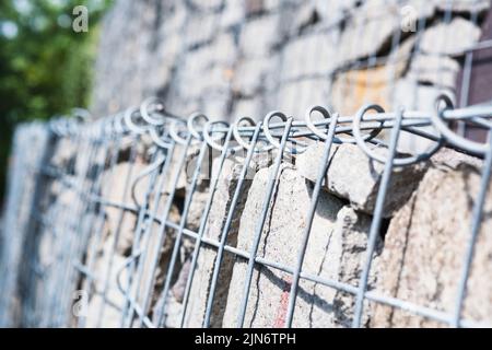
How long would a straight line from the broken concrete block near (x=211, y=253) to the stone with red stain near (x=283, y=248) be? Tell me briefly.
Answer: 8.2 centimetres
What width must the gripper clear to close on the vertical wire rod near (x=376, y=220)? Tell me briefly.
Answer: Just about 0.4 centimetres.
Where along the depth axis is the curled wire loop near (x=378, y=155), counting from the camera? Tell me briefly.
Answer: Around 44.8 centimetres.
